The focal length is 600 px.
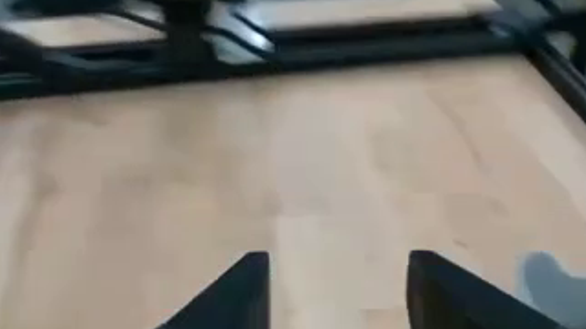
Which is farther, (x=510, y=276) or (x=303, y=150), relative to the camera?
(x=303, y=150)

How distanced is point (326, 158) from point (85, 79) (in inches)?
10.33

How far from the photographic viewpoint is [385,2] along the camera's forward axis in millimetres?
716

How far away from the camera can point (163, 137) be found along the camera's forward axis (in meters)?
0.53

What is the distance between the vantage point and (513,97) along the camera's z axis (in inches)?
22.48

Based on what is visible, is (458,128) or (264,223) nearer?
(264,223)

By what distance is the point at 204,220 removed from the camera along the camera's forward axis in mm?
452

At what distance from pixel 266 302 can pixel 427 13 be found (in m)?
0.64

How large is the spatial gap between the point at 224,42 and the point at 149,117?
0.12 meters

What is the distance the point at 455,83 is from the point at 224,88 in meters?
0.23

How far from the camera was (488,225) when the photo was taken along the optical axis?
1.449ft

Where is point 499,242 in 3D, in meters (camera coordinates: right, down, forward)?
(0.149, 0.056, 0.428)

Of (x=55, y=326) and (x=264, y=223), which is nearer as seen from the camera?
(x=55, y=326)

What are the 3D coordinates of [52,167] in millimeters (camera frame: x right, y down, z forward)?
(-208, 2, 504)

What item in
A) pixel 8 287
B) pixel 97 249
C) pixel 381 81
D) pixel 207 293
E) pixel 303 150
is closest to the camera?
pixel 207 293

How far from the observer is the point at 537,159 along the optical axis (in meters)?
0.50

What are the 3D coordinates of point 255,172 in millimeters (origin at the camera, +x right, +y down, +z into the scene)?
(-31, 7, 493)

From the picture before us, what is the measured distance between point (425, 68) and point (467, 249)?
250 millimetres

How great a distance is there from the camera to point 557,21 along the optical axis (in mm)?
616

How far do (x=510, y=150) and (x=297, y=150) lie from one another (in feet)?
0.60

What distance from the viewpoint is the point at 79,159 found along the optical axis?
20.07 inches

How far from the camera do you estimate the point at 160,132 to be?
54.1cm

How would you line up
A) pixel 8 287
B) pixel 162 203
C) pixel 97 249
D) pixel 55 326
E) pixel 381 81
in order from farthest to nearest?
pixel 381 81 → pixel 162 203 → pixel 97 249 → pixel 8 287 → pixel 55 326
